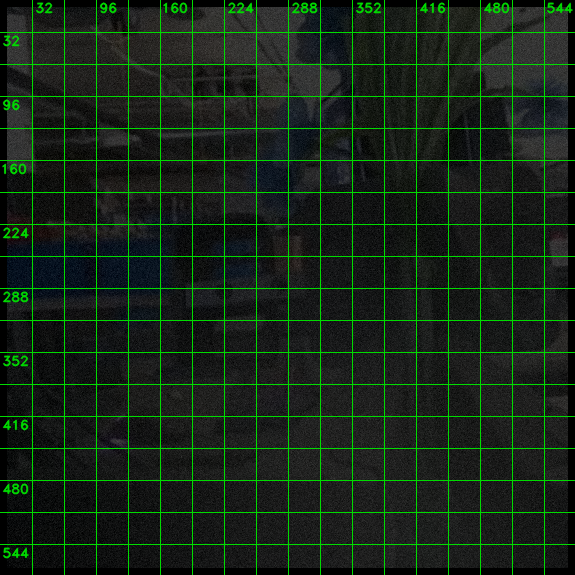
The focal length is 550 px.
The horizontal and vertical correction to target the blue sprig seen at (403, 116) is 0.3 cm to the left and 4.5 cm up.
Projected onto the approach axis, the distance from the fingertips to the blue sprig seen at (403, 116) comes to 2.9 cm.
